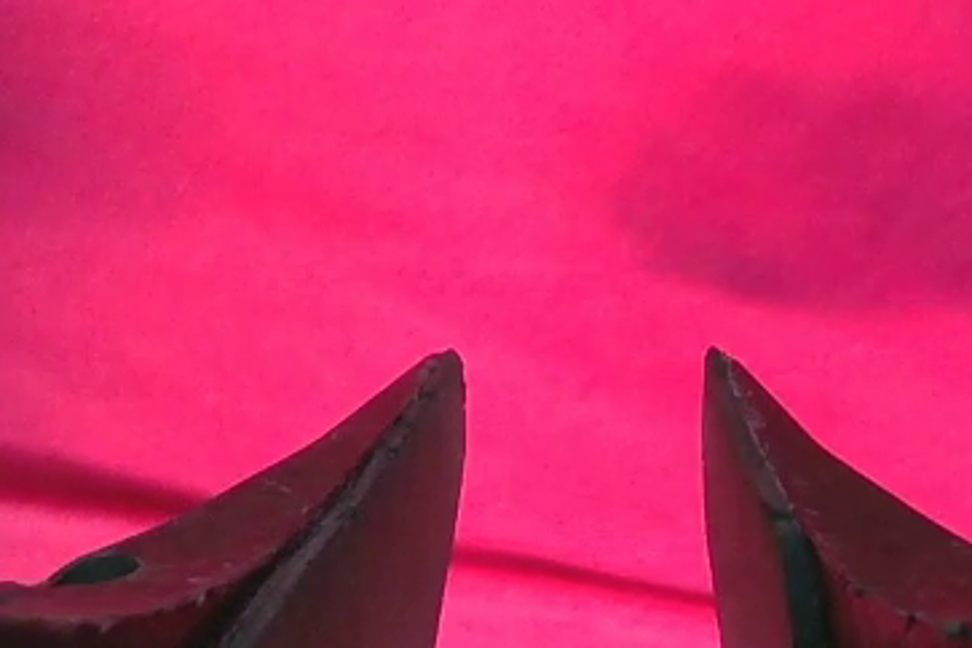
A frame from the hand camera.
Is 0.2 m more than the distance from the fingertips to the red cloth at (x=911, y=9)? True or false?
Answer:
True
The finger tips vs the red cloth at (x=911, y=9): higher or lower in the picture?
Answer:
Lower
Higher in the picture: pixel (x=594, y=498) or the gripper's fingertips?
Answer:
The gripper's fingertips
